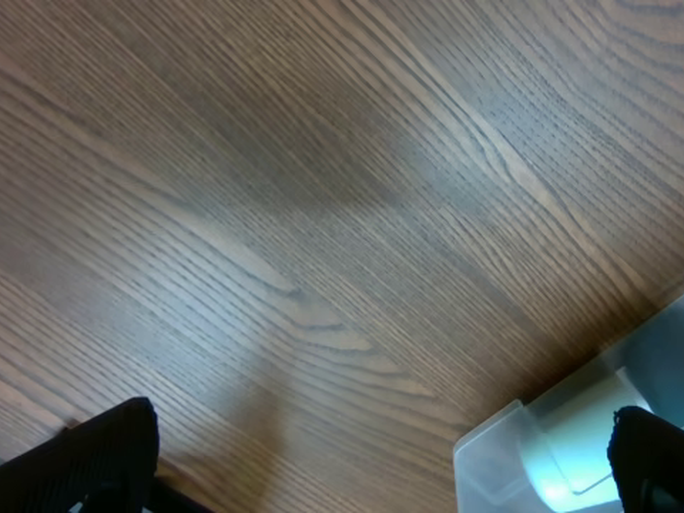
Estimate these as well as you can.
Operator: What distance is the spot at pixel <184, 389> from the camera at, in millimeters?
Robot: 351 millimeters
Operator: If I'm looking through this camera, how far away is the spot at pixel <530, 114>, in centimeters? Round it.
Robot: 27 centimeters
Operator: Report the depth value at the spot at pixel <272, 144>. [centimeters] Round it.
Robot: 28 centimeters
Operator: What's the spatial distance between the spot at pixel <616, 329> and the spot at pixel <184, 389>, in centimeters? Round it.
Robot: 32 centimeters
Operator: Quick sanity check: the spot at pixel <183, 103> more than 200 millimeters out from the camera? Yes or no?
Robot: Yes
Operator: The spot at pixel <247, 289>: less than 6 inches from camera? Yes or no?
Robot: No
